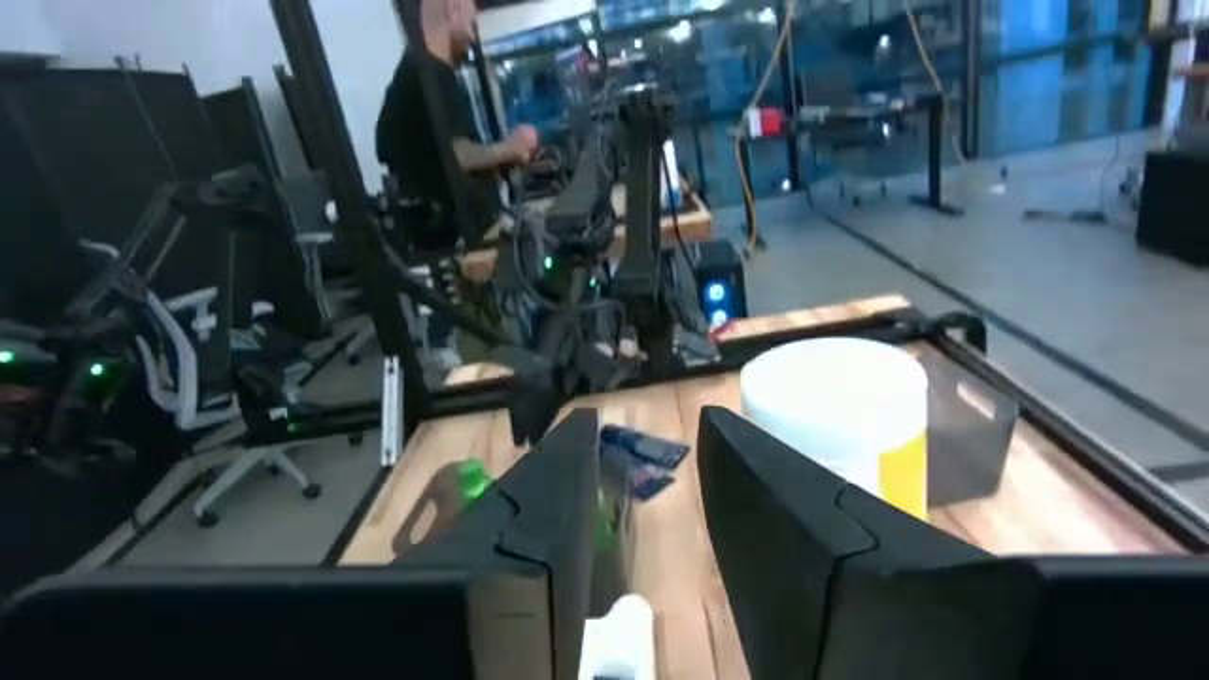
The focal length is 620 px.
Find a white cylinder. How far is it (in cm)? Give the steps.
Pixel: (834, 390)
Edge pixels: (759, 355), (922, 440)
Apparent size = sqrt((922 - 759)**2 + (440 - 355)**2) = 184 px
Actual size ~ 10.8 cm
Depth = focal length * actual size / apparent size = 620 * 10.8 / 184 = 36.4 cm
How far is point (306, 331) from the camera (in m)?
3.706
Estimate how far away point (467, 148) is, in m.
2.045
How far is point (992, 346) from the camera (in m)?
2.489
